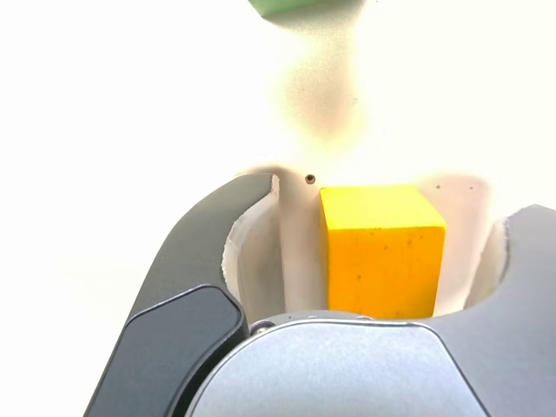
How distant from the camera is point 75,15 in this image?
0.427 ft

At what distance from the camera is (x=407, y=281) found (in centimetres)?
12.0

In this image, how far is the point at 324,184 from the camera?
0.151 meters

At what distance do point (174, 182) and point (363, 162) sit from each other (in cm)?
8.5

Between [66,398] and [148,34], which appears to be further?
[66,398]

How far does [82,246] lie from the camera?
0.563 feet

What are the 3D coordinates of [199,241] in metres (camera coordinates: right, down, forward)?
(-0.020, 0.009, 0.088)

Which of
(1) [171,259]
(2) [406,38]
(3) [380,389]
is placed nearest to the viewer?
(3) [380,389]

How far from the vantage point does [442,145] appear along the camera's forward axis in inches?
5.57

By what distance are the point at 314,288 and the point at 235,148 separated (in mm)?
81

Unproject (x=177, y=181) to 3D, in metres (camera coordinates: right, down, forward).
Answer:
(-0.045, -0.013, 0.155)

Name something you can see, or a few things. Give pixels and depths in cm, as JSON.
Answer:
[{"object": "yellow cube", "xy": [381, 248], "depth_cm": 11.6}]

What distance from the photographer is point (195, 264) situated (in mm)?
81

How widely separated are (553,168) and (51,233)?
0.234 m

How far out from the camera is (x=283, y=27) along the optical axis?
128 mm

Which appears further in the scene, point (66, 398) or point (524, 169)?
point (66, 398)

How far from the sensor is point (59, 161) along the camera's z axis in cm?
15.4

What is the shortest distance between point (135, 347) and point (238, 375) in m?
0.023
